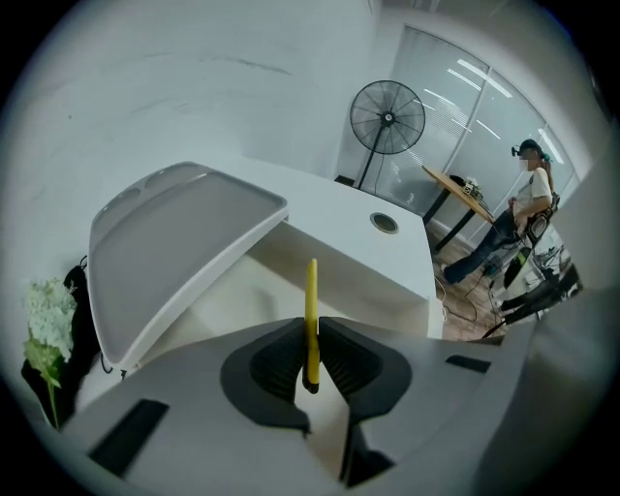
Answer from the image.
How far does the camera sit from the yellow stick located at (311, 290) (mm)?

~113 mm

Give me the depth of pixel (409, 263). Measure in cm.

~24.3 cm

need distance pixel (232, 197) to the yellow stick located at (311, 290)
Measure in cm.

~12.9 cm

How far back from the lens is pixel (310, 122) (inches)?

~28.3 in

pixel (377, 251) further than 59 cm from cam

No

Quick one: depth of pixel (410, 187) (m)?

~1.837 m

